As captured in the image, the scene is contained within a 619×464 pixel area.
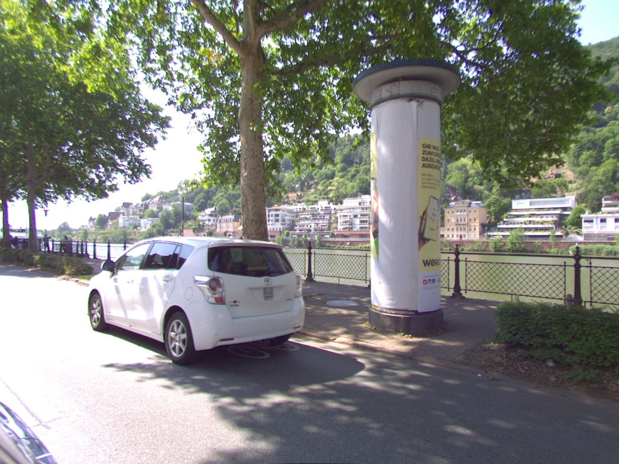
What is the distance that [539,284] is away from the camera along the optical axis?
8.25 m

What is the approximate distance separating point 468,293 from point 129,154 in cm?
2980

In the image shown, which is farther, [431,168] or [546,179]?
[546,179]

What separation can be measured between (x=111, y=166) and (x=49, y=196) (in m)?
22.2

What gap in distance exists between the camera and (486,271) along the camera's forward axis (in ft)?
29.4

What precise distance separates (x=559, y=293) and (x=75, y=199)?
56.3 meters

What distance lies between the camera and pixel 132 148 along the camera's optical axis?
34.2 meters

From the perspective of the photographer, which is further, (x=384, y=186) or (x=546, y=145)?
(x=546, y=145)

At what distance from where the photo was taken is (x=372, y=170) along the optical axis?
6958 millimetres

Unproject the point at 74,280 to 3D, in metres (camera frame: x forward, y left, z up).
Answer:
(15.99, 9.60, -1.91)

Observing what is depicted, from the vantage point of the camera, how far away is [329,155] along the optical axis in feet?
46.4

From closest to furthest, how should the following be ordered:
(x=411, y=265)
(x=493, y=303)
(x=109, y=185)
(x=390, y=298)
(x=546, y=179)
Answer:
(x=411, y=265), (x=493, y=303), (x=390, y=298), (x=546, y=179), (x=109, y=185)

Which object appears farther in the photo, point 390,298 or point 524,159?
point 524,159

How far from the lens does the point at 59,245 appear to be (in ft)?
111

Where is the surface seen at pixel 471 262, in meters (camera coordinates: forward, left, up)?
(9.17, -3.87, -0.72)

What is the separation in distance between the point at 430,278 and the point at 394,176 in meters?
1.71

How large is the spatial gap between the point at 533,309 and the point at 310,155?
7.92 meters

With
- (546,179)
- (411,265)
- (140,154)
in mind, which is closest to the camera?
(411,265)

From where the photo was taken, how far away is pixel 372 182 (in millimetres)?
6735

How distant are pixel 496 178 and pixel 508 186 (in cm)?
41

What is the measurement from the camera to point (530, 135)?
10.2 metres

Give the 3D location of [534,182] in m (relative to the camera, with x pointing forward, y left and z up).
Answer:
(10.81, -6.39, 1.35)

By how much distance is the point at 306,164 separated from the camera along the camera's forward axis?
15.3 metres
